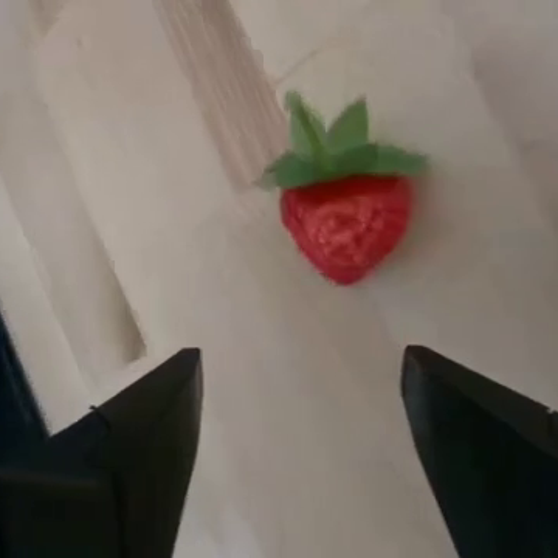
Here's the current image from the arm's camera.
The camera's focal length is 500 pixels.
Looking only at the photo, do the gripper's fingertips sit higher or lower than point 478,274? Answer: Lower.
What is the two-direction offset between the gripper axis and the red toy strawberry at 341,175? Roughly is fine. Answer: 1 cm right; 4 cm up.
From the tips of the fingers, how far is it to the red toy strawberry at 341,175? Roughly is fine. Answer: Approximately 4 cm.
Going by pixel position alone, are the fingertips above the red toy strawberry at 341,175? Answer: No.
